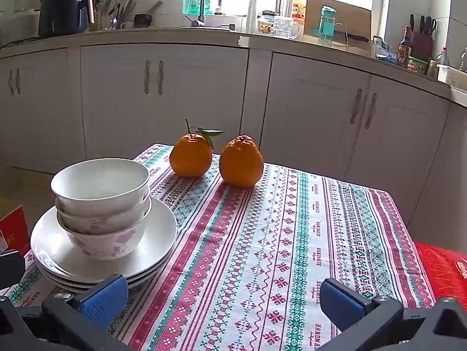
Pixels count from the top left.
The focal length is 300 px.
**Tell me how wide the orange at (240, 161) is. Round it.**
0.08 m

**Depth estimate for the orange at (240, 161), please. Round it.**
0.51 m

